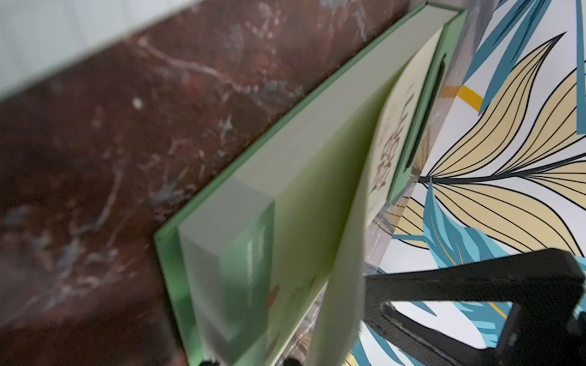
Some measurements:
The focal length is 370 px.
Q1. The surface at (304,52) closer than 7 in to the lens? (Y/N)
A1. Y

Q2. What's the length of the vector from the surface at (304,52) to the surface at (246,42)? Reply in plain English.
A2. The estimated distance from the surface at (246,42) to the surface at (304,52) is 1.0 in.

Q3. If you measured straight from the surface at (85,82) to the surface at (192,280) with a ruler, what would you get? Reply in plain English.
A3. A string stretched from the surface at (85,82) to the surface at (192,280) would measure 1.8 in.

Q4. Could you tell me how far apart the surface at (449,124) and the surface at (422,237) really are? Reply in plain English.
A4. The distance from the surface at (449,124) to the surface at (422,237) is 6.3 in.

